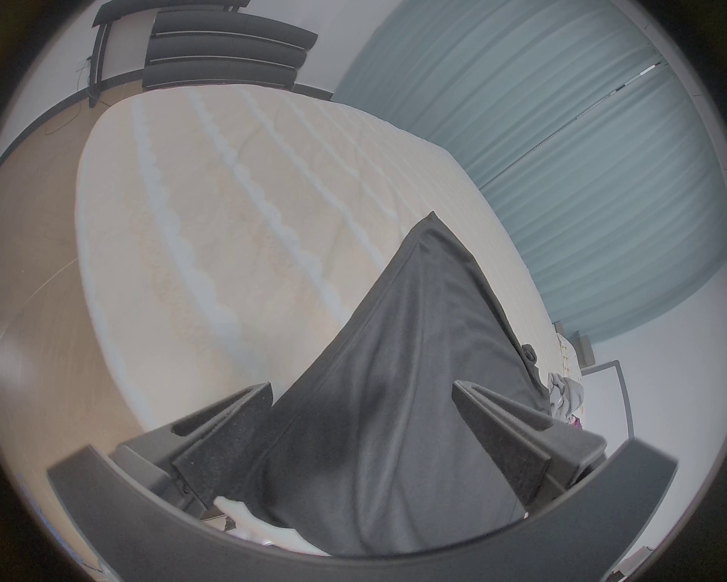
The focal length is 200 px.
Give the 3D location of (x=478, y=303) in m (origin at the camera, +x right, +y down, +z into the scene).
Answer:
(0.196, 0.021, 0.303)

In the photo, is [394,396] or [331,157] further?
[331,157]

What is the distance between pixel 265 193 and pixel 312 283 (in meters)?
0.098

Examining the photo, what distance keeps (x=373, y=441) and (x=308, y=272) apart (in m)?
0.141

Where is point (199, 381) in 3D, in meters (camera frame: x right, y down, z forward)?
(-0.095, 0.053, 0.087)

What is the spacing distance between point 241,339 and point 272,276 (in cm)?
5.0

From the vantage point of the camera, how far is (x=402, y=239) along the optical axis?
0.250m

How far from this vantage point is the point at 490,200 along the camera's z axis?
3.944 feet

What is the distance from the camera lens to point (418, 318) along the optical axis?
200mm

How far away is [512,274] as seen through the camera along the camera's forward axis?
599 millimetres

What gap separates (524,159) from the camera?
92.3 centimetres

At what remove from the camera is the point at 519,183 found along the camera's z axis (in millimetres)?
1023

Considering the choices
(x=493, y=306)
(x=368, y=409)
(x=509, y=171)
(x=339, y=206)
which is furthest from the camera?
(x=509, y=171)

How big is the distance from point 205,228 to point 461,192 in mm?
754

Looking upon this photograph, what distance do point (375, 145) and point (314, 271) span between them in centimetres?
35.1

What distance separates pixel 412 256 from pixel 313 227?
123 millimetres

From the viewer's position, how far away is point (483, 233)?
0.550m

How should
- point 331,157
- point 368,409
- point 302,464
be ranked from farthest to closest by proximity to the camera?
1. point 331,157
2. point 368,409
3. point 302,464

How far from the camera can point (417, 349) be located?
0.184 metres

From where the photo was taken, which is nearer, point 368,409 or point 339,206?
point 368,409

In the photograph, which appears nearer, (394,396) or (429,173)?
(394,396)

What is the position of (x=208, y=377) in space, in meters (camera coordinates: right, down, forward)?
(-0.091, 0.051, 0.091)

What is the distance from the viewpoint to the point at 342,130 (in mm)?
300
